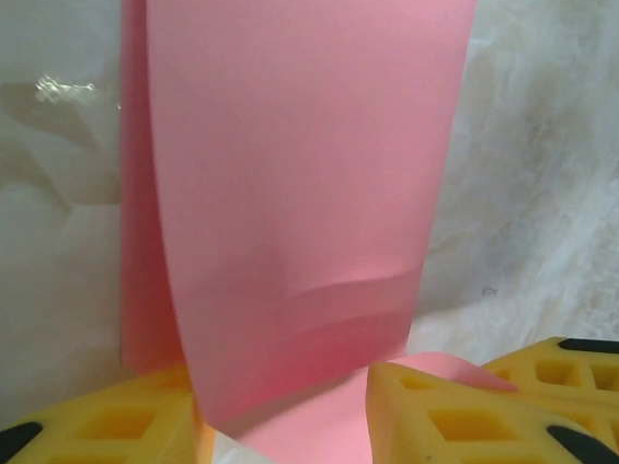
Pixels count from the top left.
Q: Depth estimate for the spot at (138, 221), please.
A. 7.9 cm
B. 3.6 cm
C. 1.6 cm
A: A.
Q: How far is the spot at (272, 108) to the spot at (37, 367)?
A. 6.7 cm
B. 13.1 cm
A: A.
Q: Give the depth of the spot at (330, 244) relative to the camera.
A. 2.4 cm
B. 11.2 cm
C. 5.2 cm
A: B.
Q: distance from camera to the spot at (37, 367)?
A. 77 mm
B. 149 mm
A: A.
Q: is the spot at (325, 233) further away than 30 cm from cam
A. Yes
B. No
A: B.
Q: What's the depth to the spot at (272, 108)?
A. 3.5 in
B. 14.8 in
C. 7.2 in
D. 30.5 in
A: A.
